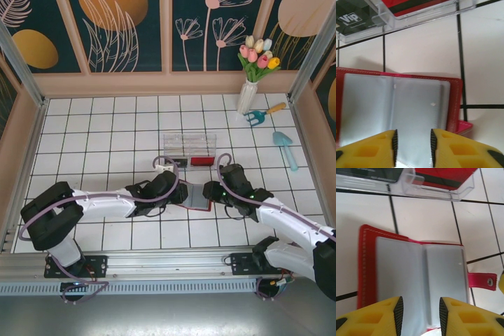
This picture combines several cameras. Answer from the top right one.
distance from fingertips to the red card located at (411, 5) ... 143mm
the black card located at (348, 19) offset from gripper (L/R) ... 85mm to the left
TCP to the black card located at (348, 19) along tool axis ... 133mm
EE-frame vertical error the black card located at (348, 19) ... 70mm up
